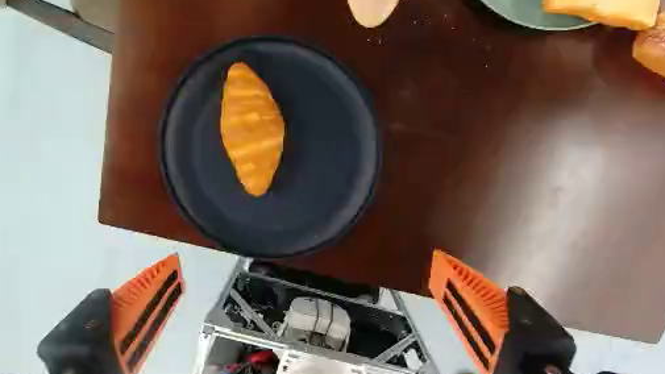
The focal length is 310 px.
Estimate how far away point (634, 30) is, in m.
0.341
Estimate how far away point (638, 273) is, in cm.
40.7
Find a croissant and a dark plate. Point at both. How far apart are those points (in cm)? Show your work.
Croissant: at (252, 131), depth ≈ 32.5 cm
Dark plate: at (329, 185), depth ≈ 38.3 cm
Difference in the image plane ≈ 10.0 cm
Depth difference = 38.3 − 32.5 = 5.8 cm
Total distance = √(difference in the image plane² + depth difference²) = √(10.0² + 5.8²) = 11.6 cm
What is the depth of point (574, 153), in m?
0.374
